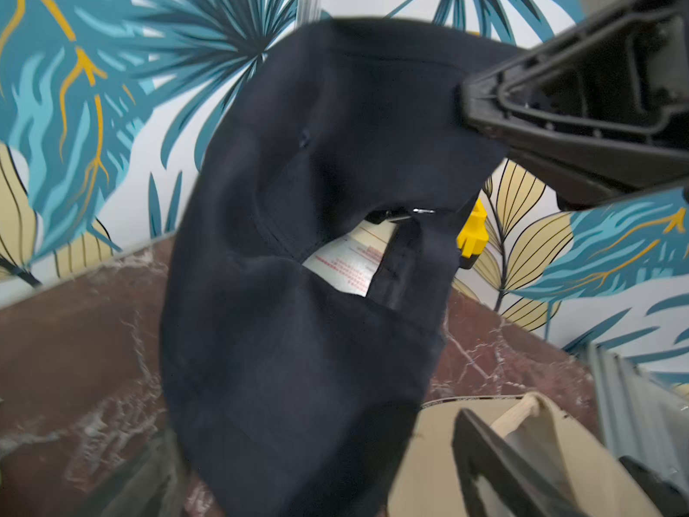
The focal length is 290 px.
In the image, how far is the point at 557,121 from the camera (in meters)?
0.115

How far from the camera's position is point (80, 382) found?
296mm

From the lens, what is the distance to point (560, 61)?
12.0cm

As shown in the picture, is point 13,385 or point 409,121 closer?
point 409,121

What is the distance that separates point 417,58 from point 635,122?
0.275 feet

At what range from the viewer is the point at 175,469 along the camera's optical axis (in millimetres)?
79

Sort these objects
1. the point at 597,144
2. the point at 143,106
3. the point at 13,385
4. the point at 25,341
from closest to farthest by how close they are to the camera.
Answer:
1. the point at 597,144
2. the point at 13,385
3. the point at 25,341
4. the point at 143,106

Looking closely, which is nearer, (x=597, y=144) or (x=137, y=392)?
(x=597, y=144)

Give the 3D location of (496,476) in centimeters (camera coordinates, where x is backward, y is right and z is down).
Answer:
(-7.5, 3.7, 5.0)

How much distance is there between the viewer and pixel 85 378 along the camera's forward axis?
299 millimetres

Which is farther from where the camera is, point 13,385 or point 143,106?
point 143,106

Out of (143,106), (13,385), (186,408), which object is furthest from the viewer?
(143,106)

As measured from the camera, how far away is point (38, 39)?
0.947 feet

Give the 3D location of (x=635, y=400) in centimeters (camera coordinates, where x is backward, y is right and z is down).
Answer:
(-50.8, 46.5, 21.4)

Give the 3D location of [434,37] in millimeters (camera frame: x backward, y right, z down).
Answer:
(-117, 35, -81)

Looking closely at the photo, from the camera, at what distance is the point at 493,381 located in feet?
1.509

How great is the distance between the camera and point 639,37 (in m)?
0.117

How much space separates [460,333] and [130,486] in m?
0.521

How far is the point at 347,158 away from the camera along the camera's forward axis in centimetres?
12.9

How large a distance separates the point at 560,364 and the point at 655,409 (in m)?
0.140

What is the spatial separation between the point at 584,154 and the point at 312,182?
106 mm

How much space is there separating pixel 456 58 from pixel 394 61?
24 mm

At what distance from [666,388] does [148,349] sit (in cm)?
83.1
